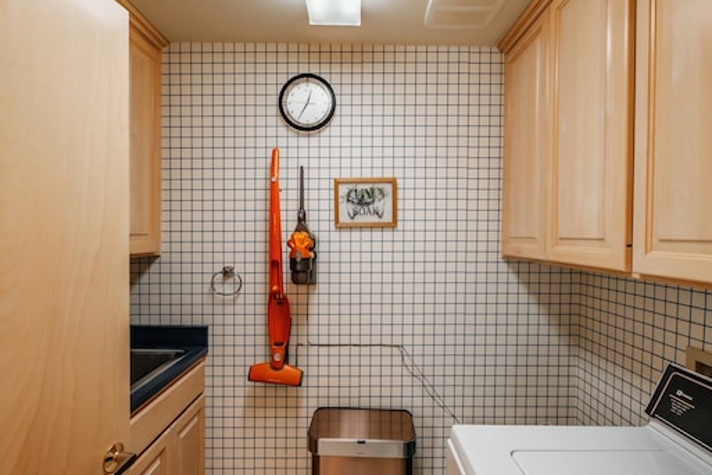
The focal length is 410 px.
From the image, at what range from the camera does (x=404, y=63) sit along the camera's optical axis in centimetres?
192

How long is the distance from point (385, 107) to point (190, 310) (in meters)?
1.32

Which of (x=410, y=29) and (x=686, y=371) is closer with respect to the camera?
(x=686, y=371)

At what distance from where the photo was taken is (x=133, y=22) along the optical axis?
5.52 ft

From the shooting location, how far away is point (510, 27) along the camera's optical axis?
1727 millimetres

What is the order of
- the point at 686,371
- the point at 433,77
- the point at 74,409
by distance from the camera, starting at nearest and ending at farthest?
1. the point at 74,409
2. the point at 686,371
3. the point at 433,77

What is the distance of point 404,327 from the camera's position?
77.3 inches

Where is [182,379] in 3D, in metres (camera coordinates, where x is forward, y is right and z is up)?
(1.72, -0.71, -0.59)

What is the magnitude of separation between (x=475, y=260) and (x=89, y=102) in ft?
5.25

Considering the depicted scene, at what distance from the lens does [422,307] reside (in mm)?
1959

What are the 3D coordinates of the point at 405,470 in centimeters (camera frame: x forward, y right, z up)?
(168, 21, -95)

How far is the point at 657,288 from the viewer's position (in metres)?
1.41

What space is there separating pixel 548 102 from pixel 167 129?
165cm

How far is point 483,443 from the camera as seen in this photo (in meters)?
1.05

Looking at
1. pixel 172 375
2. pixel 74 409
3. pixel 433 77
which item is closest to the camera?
pixel 74 409

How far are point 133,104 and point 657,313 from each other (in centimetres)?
214

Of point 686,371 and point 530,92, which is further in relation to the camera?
point 530,92

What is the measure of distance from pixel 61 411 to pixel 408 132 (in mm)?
1617

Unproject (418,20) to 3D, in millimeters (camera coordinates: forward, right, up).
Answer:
(1684, 258, 891)

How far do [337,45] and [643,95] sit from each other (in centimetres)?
136

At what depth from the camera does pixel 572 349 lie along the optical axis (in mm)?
1964

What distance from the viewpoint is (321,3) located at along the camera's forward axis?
1461 mm

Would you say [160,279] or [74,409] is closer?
[74,409]
